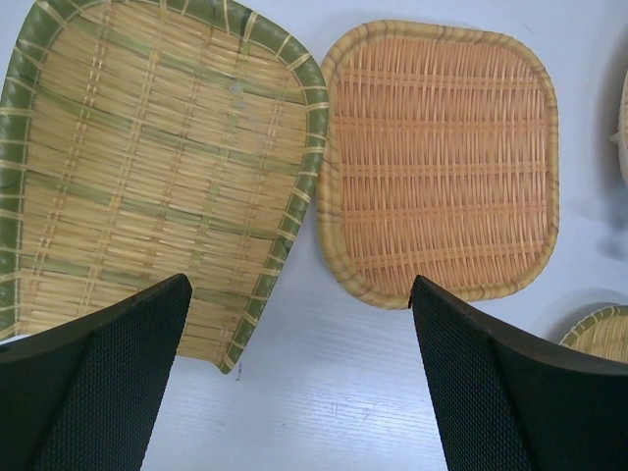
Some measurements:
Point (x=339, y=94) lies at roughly 25 centimeters from the camera.
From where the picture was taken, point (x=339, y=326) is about 28 centimeters away.
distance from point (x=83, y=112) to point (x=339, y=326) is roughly 21 centimeters
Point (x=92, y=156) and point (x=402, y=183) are 20 centimeters apart.
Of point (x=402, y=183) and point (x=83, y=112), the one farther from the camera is point (x=402, y=183).
